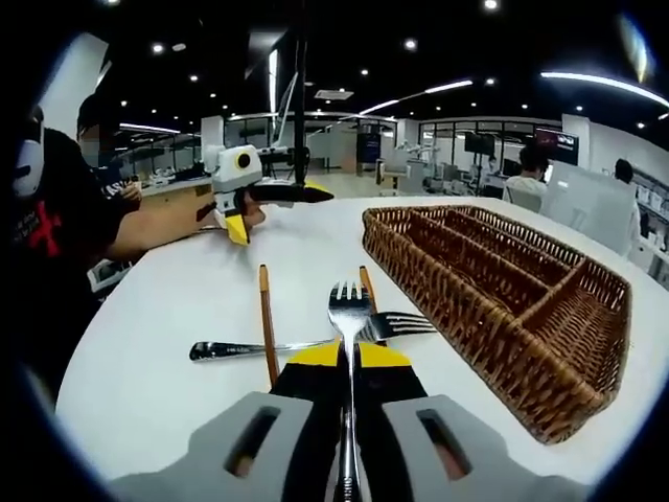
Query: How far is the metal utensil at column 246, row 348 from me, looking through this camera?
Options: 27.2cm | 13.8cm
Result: 13.8cm
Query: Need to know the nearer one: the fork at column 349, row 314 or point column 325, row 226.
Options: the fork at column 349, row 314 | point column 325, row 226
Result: the fork at column 349, row 314
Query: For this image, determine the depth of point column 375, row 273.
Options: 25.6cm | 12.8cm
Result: 25.6cm
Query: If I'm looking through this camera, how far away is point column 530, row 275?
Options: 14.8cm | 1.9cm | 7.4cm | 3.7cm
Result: 14.8cm
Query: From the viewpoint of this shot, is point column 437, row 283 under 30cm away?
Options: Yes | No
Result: Yes
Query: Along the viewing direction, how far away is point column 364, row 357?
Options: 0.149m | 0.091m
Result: 0.091m
